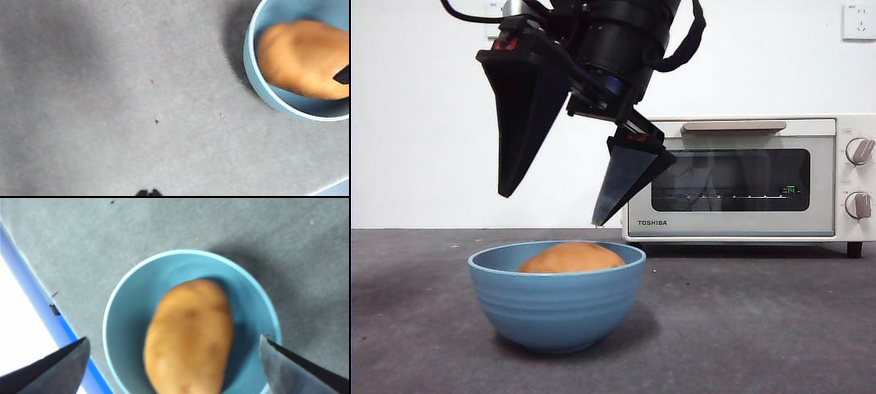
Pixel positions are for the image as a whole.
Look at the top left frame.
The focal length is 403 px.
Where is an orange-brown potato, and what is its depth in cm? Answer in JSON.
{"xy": [308, 58], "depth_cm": 32.3}
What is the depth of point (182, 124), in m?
0.356
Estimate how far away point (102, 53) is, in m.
0.356
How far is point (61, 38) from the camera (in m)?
0.353
